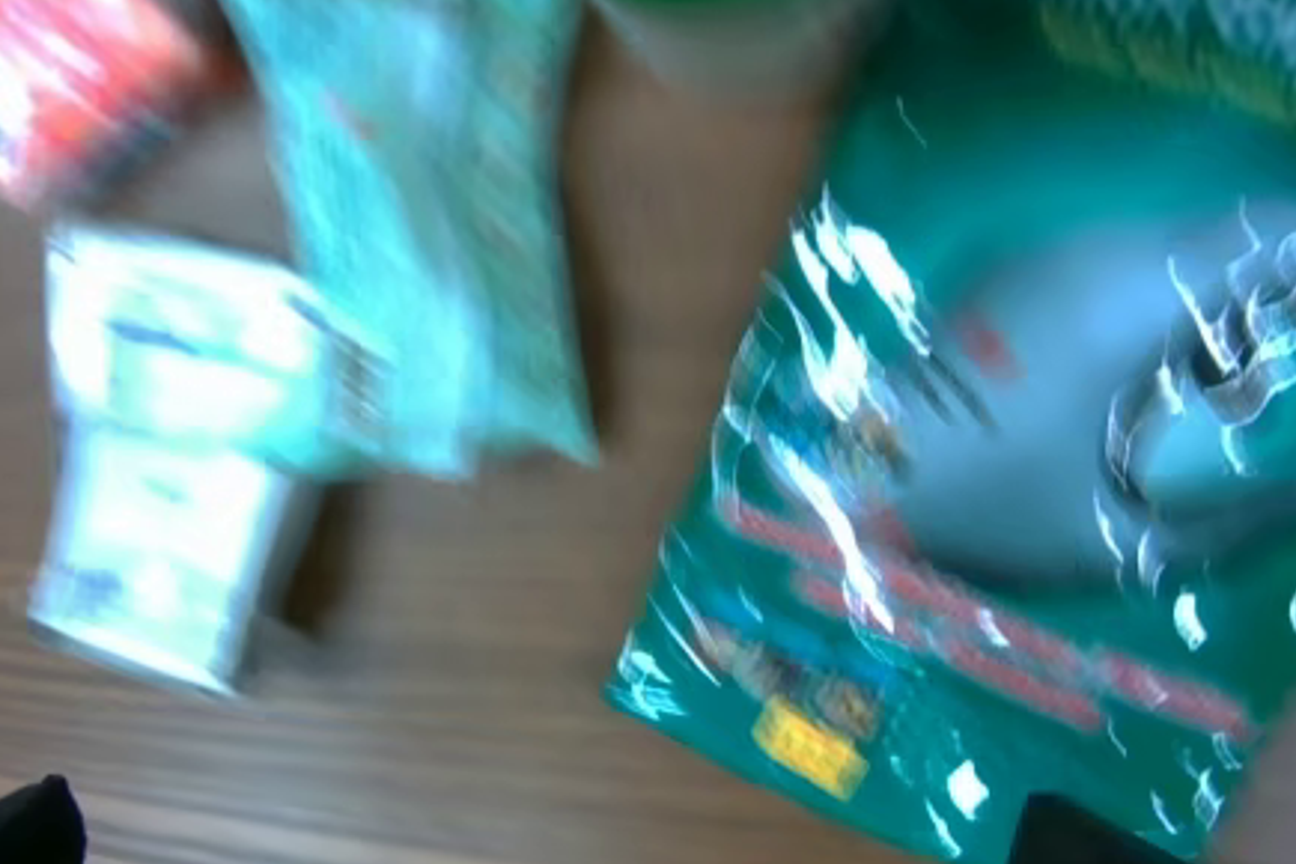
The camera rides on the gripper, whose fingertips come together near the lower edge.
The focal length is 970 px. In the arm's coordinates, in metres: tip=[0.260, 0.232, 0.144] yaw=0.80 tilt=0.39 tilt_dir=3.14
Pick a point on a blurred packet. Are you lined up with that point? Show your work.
Blurred packet: at (1091, 460)
Going straight down, the gripper lands at: (710, 541)
Error right in the image ≈ 0.079 m
Error up in the image ≈ 0.024 m
Image right, in the arm's axes = (cos(yaw), sin(yaw)) = (cos(0.80), sin(0.80)) = (0.697, 0.717)
Image up, in the arm's axes = (-sin(yaw), cos(yaw)) = (-0.717, 0.697)
Move = error right × image right + error up × image up = 0.079 × (0.697, 0.717) + 0.024 × (-0.717, 0.697) = (0.038, 0.073) m
New position = tip + move = (0.260, 0.232) + (0.038, 0.073) = (0.298, 0.305) m
Length of the move = √(0.038² + 0.073²) = 0.082 m
Lined up (within 0.02 m)? 0.082 ≥ 0.02, so no
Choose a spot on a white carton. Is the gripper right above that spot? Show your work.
White carton: at (165, 487)
Going straight down, the gripper lands at: (710, 541)
Error right in the image ≈ -0.147 m
Error up in the image ≈ 0.006 m
Image right, in the arm's axes = (cos(yaw), sin(yaw)) = (cos(0.80), sin(0.80)) = (0.697, 0.717)
Image up, in the arm's axes = (-sin(yaw), cos(yaw)) = (-0.717, 0.697)
Move = error right × image right + error up × image up = -0.147 × (0.697, 0.717) + 0.006 × (-0.717, 0.697) = (-0.107, -0.101) m
New position = tip + move = (0.260, 0.232) + (-0.107, -0.101) = (0.153, 0.131) m
Length of the move = √((-0.107)² + (-0.101)²) = 0.147 m
Lined up (within 0.02 m)? 0.147 ≥ 0.02, so no
